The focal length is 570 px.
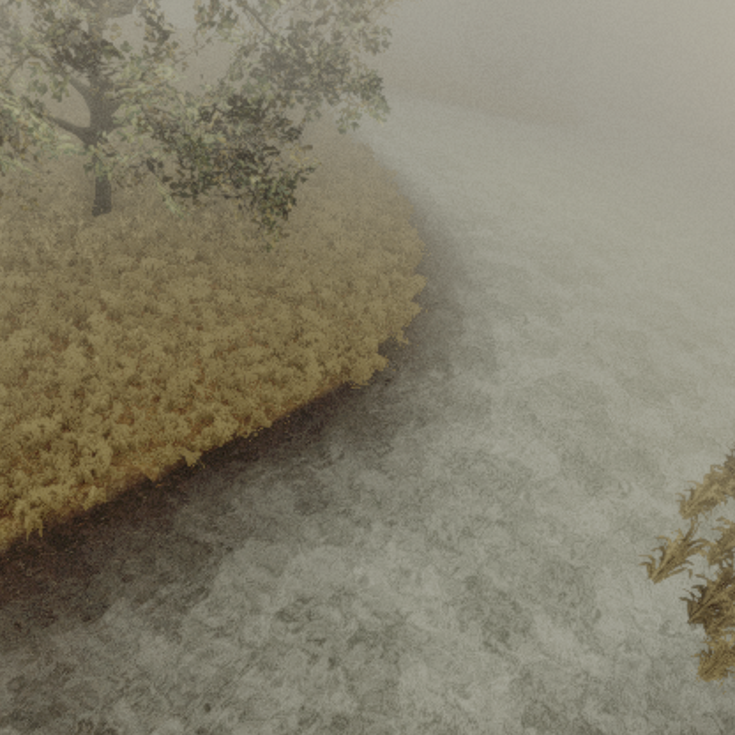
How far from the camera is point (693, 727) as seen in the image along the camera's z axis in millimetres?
9698

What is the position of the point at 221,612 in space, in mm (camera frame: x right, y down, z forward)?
(-2263, 3779, 9142)

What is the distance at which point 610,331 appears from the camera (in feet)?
66.7

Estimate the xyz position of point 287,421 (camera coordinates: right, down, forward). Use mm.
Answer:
(-1746, 1141, 12497)

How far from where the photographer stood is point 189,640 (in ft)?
28.6

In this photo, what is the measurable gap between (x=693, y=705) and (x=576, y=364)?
32.3 feet

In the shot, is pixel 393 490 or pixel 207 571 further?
pixel 393 490

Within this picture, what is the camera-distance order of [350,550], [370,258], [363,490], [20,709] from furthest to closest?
[370,258] → [363,490] → [350,550] → [20,709]

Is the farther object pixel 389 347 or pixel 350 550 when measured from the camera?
pixel 389 347

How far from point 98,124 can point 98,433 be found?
371 inches

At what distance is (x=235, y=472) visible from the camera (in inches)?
438

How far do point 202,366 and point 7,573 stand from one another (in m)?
5.29

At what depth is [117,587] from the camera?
29.4 ft

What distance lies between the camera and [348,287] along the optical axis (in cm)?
1760

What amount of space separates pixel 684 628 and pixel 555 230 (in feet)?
67.0

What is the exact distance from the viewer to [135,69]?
1092 centimetres

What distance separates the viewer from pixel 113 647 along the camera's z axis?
27.5ft

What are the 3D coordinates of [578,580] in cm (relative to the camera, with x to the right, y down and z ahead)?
(417, 416, 1145)

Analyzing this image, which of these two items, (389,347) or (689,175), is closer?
(389,347)

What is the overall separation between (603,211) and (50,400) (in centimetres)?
3111

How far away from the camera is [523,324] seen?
1895cm

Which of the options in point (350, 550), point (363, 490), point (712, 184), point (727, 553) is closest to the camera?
point (350, 550)
